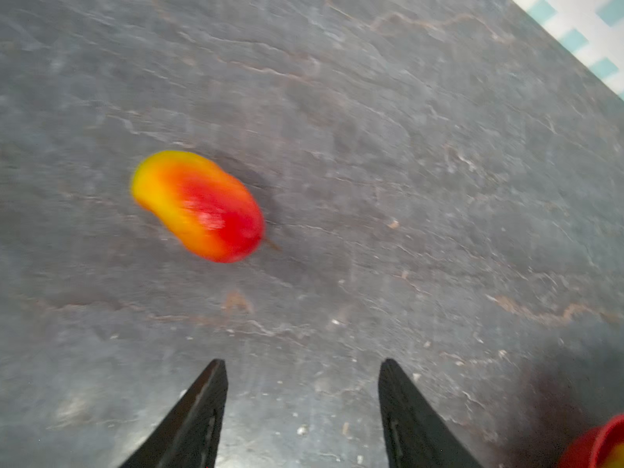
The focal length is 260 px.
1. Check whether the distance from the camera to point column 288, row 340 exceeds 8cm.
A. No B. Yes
B
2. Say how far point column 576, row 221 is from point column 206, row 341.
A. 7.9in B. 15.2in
B
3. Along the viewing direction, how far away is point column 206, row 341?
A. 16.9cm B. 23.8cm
A
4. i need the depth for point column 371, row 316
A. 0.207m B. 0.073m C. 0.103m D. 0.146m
A
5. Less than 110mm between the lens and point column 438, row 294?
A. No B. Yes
A
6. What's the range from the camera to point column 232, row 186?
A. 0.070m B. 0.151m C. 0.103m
B
